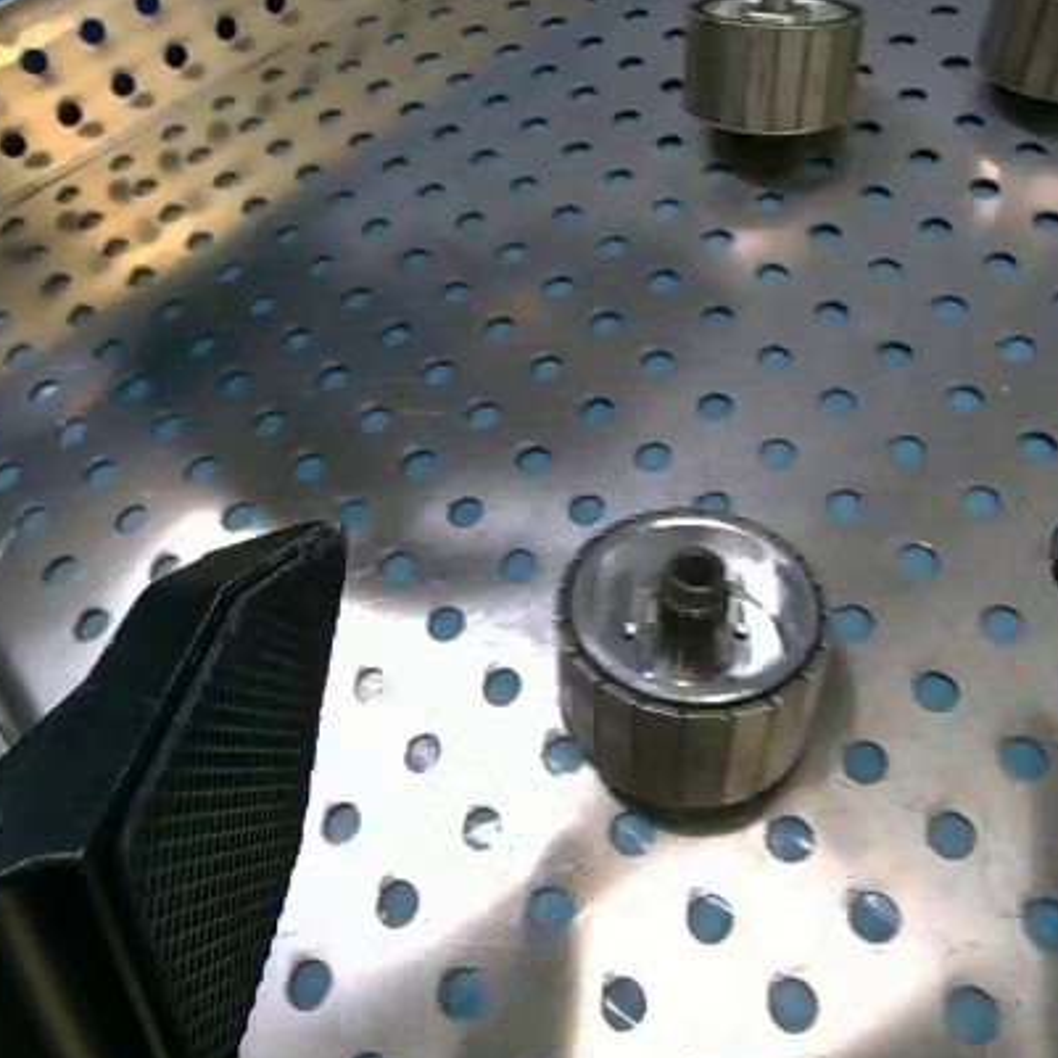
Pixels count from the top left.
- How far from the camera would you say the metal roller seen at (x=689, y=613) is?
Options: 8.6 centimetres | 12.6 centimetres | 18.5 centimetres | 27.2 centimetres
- 12.6 centimetres
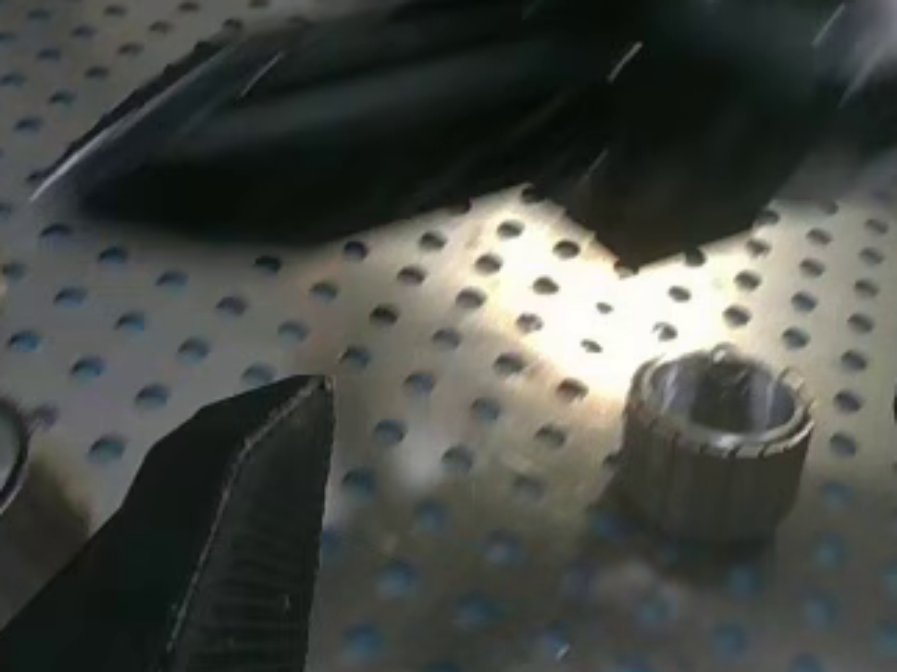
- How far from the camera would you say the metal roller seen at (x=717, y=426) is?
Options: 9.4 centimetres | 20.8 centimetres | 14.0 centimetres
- 20.8 centimetres
